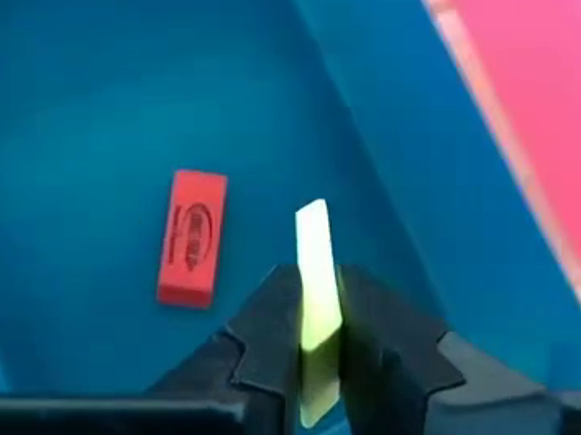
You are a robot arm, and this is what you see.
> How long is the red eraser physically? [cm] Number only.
5.1
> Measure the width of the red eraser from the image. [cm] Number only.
2.0
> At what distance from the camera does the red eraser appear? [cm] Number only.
20.2
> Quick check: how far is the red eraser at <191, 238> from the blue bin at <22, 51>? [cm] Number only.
10.3
